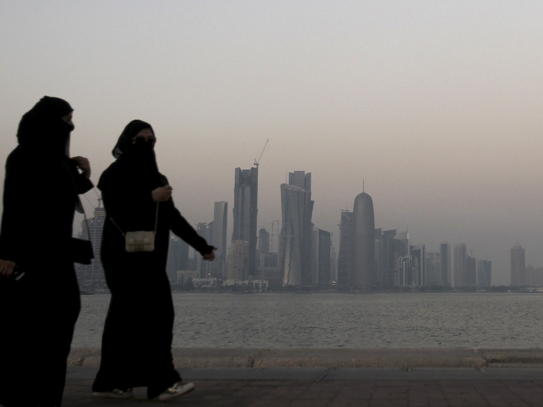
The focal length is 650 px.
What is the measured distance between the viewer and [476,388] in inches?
165

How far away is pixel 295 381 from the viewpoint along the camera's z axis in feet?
15.1

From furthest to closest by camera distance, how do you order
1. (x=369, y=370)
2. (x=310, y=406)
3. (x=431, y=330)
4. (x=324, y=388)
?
(x=431, y=330) > (x=369, y=370) > (x=324, y=388) > (x=310, y=406)

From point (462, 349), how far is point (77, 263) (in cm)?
370

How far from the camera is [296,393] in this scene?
4.10 m

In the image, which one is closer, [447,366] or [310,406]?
[310,406]

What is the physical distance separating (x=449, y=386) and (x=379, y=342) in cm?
2466

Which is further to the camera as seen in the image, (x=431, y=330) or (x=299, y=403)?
(x=431, y=330)

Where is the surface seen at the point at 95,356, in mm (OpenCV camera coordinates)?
(-1579, 1379, 5827)

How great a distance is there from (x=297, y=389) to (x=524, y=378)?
165 cm

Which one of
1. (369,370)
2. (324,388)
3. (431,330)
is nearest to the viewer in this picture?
(324,388)

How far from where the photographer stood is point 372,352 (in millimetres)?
5675

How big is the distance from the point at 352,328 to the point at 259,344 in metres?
14.8

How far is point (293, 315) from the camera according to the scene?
61.9 m

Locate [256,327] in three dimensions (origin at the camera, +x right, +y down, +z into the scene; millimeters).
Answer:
(-938, 7883, 41305)

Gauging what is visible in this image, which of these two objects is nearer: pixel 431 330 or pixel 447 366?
pixel 447 366

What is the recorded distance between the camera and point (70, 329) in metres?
3.39

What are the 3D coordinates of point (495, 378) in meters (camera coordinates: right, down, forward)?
(1.58, 1.24, 4.60)

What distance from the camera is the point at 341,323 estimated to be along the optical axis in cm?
4576

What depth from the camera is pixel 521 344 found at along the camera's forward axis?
27.0 meters

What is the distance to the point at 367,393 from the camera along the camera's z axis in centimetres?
405

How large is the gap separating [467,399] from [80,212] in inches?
97.8

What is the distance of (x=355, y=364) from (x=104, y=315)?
5808 centimetres
